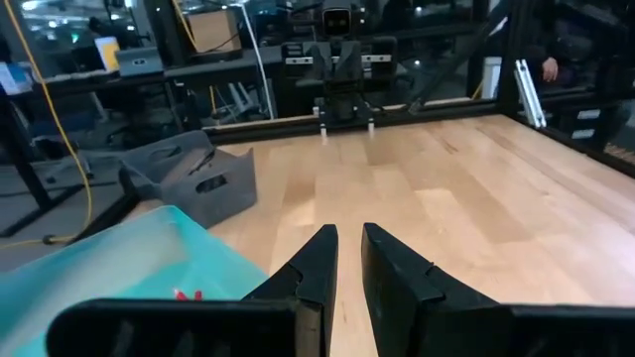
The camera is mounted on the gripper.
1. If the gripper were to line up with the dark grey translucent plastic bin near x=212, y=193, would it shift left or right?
Left.
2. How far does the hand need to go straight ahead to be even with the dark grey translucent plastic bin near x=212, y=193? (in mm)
293 mm in the pointing direction.
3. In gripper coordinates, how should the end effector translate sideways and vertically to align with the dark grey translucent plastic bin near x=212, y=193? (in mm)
Go 152 mm to the left and 103 mm down.
